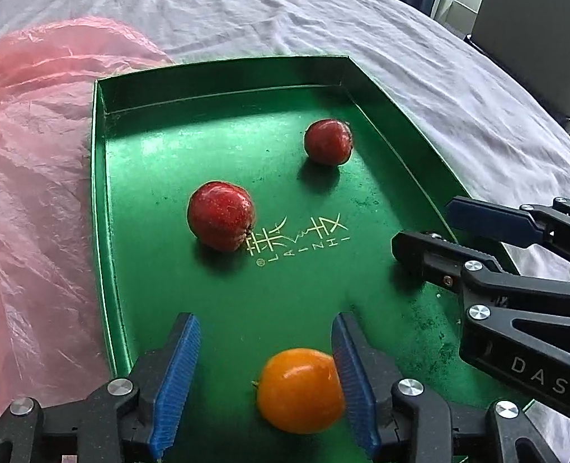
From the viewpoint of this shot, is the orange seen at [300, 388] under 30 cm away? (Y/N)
Y
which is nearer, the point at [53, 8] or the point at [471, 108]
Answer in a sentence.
The point at [471, 108] is nearer.
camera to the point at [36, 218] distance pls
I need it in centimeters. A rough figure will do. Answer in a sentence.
It's roughly 16 cm from the lens.
